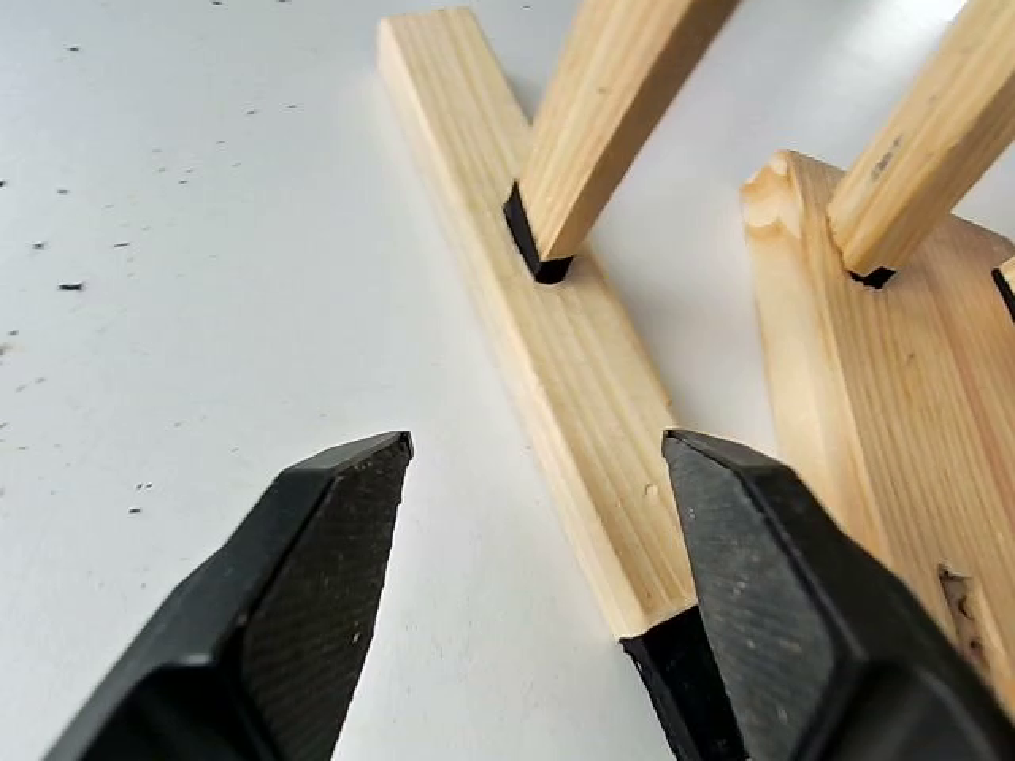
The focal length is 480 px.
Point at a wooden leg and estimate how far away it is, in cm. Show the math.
Location: (946, 133)
Edges: (896, 111), (983, 172)
Size in the image = sqrt((983 - 896)**2 + (172 - 111)**2) = 106 px
Real size ~ 3.1 cm
Distance = focal length * real size / size in the image = 480 * 3.1 / 106 = 14.0 cm
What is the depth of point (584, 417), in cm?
13.4
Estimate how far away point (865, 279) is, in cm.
17.1
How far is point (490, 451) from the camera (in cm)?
13.5
